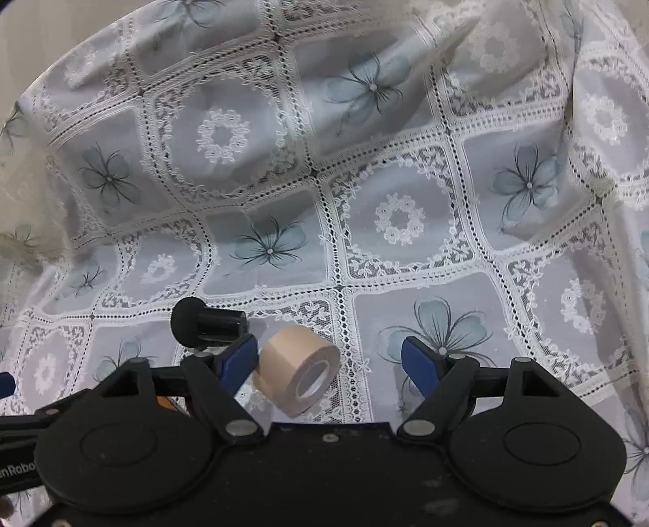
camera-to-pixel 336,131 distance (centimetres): 22.2
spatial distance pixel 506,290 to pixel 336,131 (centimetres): 17.8
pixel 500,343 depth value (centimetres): 17.4
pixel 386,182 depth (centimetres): 25.2
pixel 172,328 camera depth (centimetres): 19.6
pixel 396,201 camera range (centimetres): 25.3
